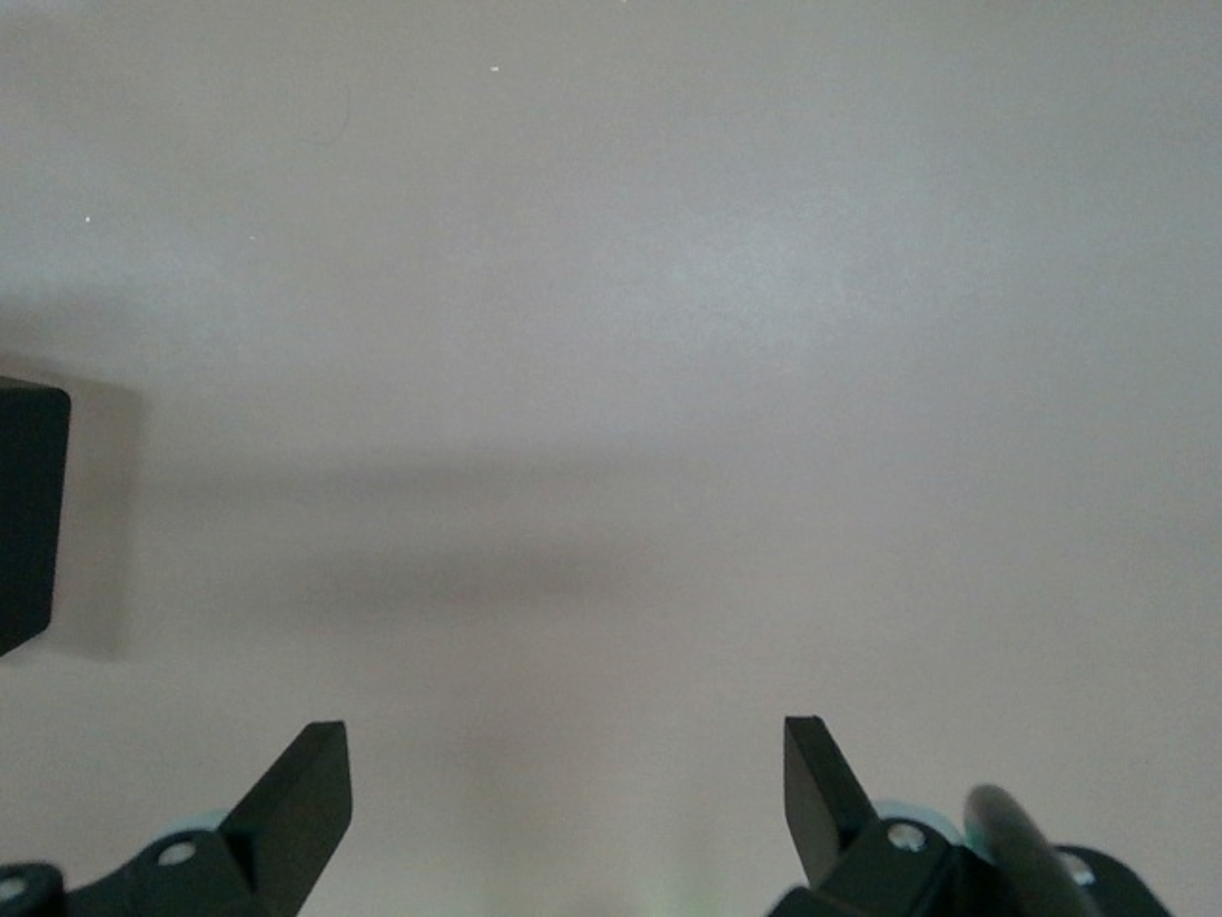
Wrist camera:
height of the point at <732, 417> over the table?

About 0.0 cm

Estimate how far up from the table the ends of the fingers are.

About 46.3 cm

